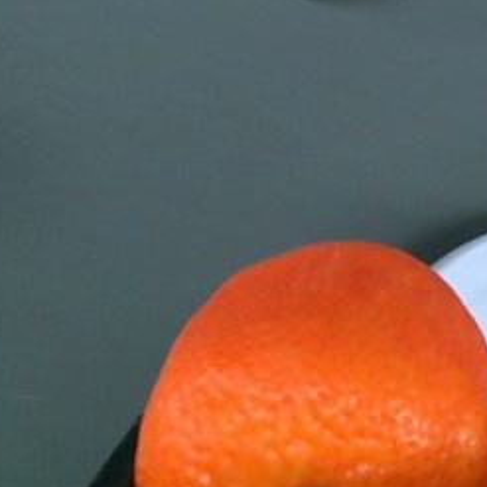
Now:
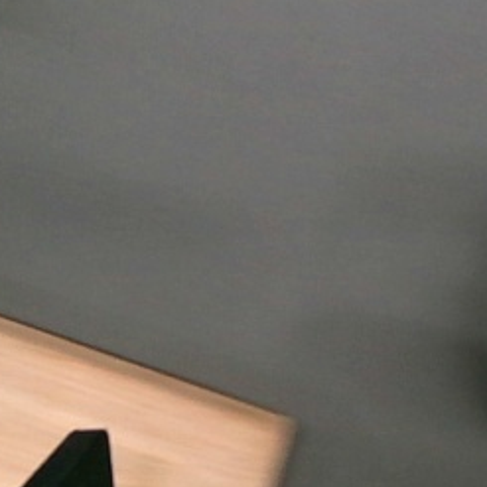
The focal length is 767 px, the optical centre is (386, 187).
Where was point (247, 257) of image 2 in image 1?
out of view
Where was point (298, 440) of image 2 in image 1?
out of view
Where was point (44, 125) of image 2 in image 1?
out of view
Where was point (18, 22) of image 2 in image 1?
out of view
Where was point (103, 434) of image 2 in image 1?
on the gripper
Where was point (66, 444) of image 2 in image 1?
on the gripper
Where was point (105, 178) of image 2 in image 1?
out of view
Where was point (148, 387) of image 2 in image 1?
out of view
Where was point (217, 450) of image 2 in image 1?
out of view
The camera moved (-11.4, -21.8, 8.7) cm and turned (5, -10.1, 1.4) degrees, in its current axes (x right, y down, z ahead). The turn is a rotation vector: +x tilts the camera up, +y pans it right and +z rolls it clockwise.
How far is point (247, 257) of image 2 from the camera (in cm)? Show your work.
In image 1: out of view, so can't triangulate
Depth by eye ≈ 35.6 cm
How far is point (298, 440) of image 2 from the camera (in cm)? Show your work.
In image 1: out of view, so can't triangulate
Depth by eye ≈ 37.4 cm
